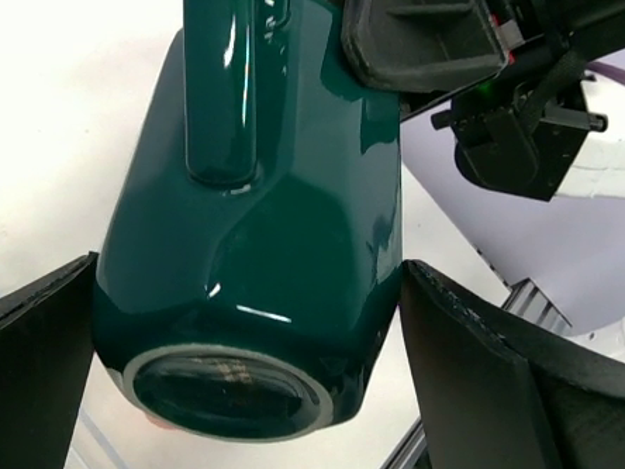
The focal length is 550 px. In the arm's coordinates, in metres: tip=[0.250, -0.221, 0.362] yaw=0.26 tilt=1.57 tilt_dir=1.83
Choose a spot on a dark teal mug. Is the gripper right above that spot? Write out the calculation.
Dark teal mug: pixel (249, 278)
Spot straight below the gripper: (252, 269)
Error right in the image: about -0.015 m
Error up in the image: about -0.025 m
Image right, in the arm's axes = (cos(yaw), sin(yaw)) = (cos(0.26), sin(0.26)) = (0.966, 0.257)
Image up, in the arm's axes = (-sin(yaw), cos(yaw)) = (-0.257, 0.966)
Move = error right * image right + error up * image up = -0.015 * (0.966, 0.257) + (-0.025) * (-0.257, 0.966) = (-0.008, -0.028) m
New position = tip + move = (0.250, -0.221) + (-0.008, -0.028) = (0.242, -0.249) m
Length of the move = sqrt((-0.008)^2 + (-0.028)^2) = 0.029 m
Lined up (within 0.02 m)? 0.029 >= 0.02, so no
